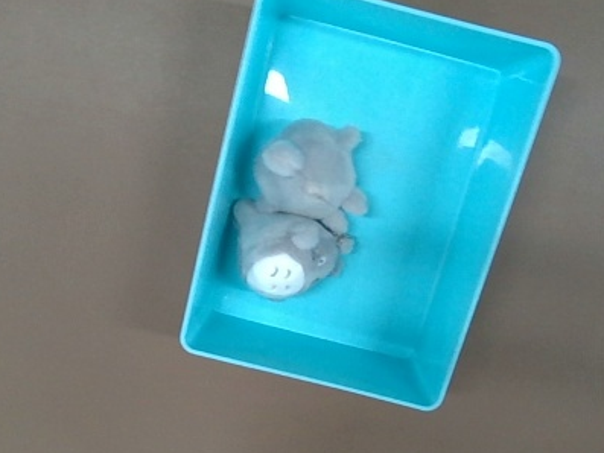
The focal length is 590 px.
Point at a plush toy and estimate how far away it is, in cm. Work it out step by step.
Location: (303, 171)
Edge pixels: (254, 164), (355, 182)
Size in pixels = √((355 − 254)² + (182 − 164)²) = 103 px
True size ≈ 9.4 cm
Distance from the camera = focal length × true size / size in pixels = 590 × 9.4 / 103 = 53.8 cm
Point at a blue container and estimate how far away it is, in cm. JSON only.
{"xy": [446, 96], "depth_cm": 56.5}
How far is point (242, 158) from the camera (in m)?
0.573
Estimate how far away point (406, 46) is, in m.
0.555
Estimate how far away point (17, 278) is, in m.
0.620
